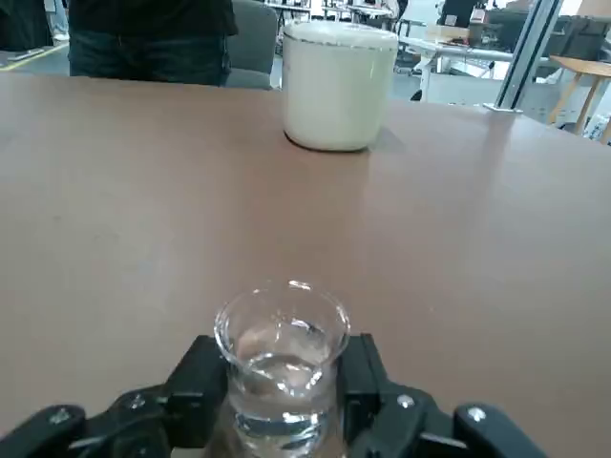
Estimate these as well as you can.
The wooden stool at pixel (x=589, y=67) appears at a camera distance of 199.9 centimeters.
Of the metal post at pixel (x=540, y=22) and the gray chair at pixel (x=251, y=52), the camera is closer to the metal post.
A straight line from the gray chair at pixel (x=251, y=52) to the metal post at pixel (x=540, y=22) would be 104.9 centimeters long.
